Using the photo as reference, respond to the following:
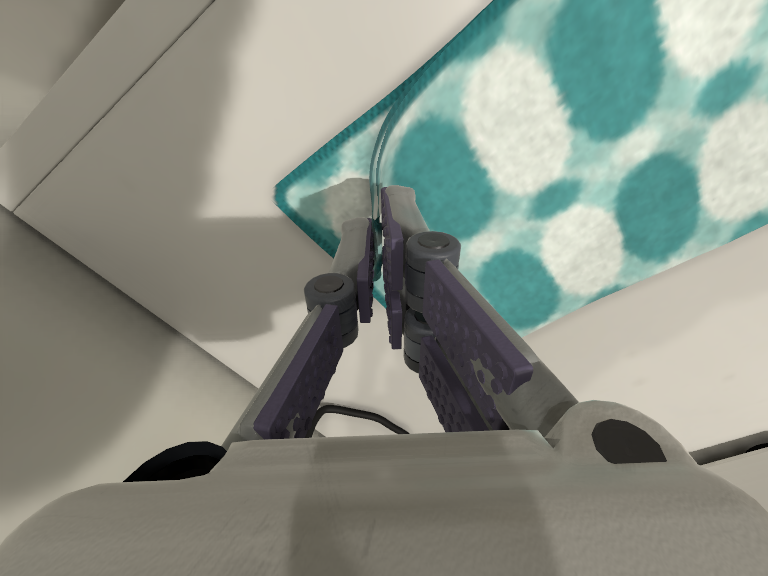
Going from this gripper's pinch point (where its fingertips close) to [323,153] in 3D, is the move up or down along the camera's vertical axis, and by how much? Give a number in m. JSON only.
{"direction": "up", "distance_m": 0.049}

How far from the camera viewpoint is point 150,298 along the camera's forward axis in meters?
0.197

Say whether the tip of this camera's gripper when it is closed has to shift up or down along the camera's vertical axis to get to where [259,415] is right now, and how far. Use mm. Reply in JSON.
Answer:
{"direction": "down", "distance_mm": 37}

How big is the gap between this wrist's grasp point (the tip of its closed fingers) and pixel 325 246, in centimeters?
5.7

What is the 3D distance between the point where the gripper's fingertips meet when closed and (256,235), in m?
0.082

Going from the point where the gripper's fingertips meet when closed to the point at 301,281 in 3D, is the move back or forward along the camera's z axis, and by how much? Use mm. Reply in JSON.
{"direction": "forward", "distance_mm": 64}

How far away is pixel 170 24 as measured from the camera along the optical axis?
0.409 feet

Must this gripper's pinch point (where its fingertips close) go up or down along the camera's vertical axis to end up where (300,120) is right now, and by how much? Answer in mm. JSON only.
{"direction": "up", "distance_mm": 61}

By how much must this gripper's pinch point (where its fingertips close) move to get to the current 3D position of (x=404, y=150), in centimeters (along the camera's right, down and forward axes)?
(1.1, -4.9, 1.7)

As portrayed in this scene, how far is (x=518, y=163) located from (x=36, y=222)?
0.244m

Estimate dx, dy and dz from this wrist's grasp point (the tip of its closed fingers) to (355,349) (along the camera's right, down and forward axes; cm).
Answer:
(-1.8, 5.6, 9.7)

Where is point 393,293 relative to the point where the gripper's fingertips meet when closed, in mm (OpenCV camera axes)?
(5, 15, -15)

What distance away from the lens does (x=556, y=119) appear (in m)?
0.143

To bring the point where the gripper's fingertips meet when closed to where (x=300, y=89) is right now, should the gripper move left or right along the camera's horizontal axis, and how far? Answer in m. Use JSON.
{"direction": "left", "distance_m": 0.033}

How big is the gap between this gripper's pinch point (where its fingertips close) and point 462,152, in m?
0.065

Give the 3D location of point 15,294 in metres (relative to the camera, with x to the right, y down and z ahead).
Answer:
(-0.173, 0.003, 0.152)

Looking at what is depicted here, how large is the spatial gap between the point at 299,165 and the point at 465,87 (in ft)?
0.265

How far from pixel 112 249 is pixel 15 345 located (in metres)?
0.059

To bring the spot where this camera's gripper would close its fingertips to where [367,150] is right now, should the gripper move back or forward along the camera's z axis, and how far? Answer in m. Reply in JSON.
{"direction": "forward", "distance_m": 0.020}

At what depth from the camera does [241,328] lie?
21.3 cm
